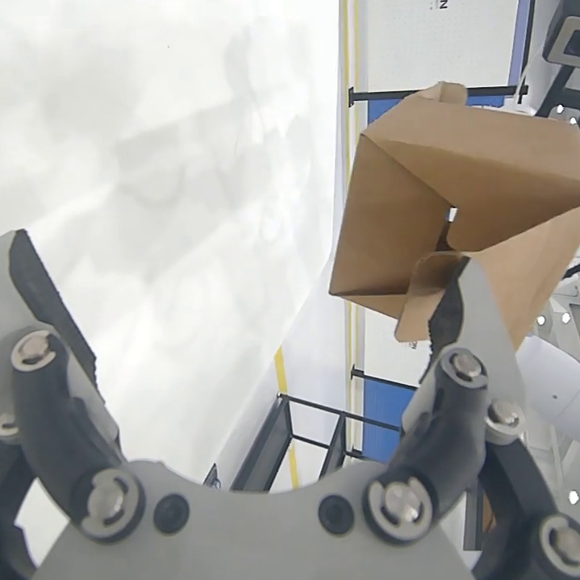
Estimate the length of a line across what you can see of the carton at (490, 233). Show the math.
Actual span ≈ 8.3 cm
Edge pixels: (349, 184), (571, 262)
Span in the image = √((571 − 349)² + (262 − 184)²) = 235 px
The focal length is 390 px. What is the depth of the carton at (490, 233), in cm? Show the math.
Depth = focal length × actual span / span in the image = 390 × 8.3 / 235 = 13.8 cm
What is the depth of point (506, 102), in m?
2.46
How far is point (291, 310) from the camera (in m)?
0.57
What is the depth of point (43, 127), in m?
0.17
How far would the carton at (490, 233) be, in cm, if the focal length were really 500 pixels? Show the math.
Depth = focal length × actual span / span in the image = 500 × 8.3 / 235 = 17.7 cm
